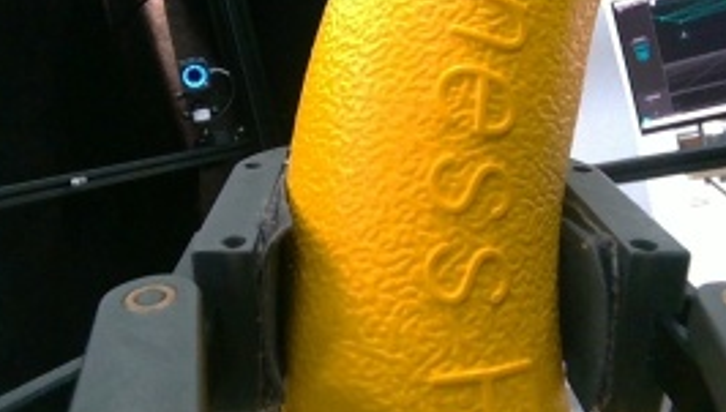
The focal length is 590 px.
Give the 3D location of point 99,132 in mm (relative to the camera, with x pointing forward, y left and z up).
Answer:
(1276, 573, 161)

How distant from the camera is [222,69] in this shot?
4.854 feet

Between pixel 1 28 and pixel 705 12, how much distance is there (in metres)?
1.559

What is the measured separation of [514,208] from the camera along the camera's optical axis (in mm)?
77

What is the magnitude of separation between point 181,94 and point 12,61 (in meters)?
0.392

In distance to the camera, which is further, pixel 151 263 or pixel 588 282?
pixel 151 263

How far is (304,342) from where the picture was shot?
0.082 meters

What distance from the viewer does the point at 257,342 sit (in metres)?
0.077

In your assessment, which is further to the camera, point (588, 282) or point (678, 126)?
point (678, 126)

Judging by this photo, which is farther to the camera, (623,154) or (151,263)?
(623,154)

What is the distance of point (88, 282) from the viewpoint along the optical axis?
1.236m

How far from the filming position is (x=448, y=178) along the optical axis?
0.075 m

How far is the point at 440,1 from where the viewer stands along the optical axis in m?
0.076

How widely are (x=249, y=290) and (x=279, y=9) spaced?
4.939 feet

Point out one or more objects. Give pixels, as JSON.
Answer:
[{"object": "thick yellow textured foam ring", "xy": [427, 175]}]

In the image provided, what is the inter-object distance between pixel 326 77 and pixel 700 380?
0.195 ft

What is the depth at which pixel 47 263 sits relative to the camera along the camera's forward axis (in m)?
1.170

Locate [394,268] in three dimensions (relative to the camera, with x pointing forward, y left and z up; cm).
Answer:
(7.6, -0.4, -0.8)
